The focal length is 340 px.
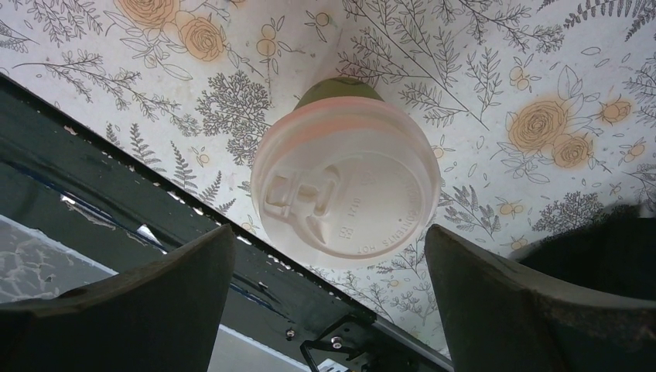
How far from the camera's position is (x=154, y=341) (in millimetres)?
82

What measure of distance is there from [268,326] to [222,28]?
304 millimetres

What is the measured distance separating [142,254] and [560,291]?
1.123 ft

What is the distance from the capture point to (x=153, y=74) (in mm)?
236

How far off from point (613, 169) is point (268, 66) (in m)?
0.290

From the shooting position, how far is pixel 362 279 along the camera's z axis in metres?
0.343

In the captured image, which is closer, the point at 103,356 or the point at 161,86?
the point at 103,356

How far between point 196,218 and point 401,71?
0.214m

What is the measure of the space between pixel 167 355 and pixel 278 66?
0.640 feet

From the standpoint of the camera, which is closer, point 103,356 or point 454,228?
point 103,356

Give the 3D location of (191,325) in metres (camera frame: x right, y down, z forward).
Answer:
(-0.044, 0.042, 0.104)

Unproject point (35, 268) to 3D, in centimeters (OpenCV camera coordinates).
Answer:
(-29.8, 7.9, 33.3)

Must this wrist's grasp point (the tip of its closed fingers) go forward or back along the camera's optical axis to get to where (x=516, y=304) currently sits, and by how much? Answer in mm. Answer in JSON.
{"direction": "back", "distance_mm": 74}

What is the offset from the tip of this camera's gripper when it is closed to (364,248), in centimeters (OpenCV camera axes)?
(1.7, 1.0, 1.3)

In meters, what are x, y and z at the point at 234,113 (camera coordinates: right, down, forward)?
(-0.073, -0.057, 0.252)

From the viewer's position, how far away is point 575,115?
0.826 feet

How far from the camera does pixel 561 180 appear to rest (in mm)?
281

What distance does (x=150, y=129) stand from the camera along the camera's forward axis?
0.258m

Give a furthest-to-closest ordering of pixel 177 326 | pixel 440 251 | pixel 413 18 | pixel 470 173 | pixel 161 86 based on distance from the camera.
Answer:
pixel 470 173
pixel 161 86
pixel 413 18
pixel 440 251
pixel 177 326

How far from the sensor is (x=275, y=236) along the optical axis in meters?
0.159

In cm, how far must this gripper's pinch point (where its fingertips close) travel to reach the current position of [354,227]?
1.3

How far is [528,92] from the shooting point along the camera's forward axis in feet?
0.795

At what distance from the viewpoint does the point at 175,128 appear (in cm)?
25.8

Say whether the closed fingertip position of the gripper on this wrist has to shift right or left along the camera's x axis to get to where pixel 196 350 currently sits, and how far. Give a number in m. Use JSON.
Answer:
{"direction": "left", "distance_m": 0.043}

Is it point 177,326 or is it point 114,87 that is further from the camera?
point 114,87

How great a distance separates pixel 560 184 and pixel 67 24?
391 mm

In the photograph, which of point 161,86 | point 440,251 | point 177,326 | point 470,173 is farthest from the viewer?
point 470,173
